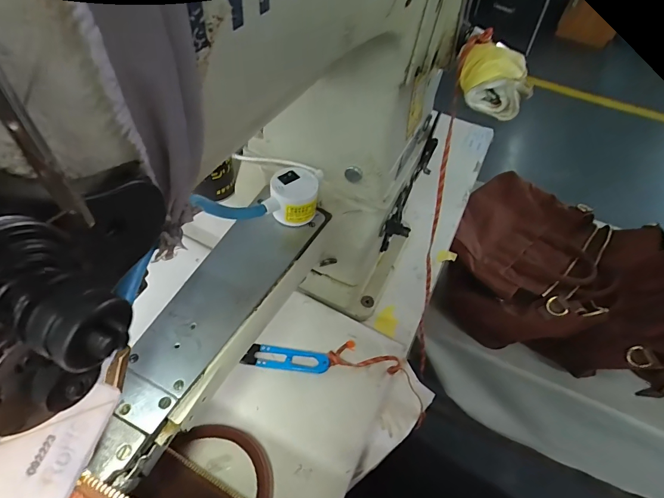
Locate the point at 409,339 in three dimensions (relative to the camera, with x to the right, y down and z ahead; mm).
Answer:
(88, 104, 422)

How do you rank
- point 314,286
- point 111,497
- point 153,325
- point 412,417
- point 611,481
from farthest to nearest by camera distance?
point 611,481, point 314,286, point 412,417, point 153,325, point 111,497

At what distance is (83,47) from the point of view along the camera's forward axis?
66 mm

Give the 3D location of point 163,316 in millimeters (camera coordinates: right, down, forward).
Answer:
(-108, 43, 236)

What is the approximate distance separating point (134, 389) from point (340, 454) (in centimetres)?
18.9

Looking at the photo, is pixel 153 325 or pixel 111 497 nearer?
pixel 111 497

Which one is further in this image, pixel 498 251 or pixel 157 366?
pixel 498 251

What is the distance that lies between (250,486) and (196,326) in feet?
0.516

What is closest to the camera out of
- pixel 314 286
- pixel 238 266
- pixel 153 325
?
pixel 153 325

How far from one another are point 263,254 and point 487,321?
1.494ft

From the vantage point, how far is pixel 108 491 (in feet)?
0.577

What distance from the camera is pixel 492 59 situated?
213 mm

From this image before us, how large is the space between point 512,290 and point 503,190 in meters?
0.235

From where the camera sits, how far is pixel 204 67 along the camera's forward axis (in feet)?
0.315

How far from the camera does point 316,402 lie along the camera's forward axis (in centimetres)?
33.9

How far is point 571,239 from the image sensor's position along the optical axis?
679 mm

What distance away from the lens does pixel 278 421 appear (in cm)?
33.0

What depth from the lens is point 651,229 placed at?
0.598 metres

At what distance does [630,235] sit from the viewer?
0.606 m

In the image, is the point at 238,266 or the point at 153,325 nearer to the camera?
the point at 153,325

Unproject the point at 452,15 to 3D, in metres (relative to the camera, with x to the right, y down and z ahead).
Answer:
(0.076, -0.147, 0.232)

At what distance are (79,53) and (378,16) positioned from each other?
0.524 ft

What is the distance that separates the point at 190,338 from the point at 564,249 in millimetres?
704
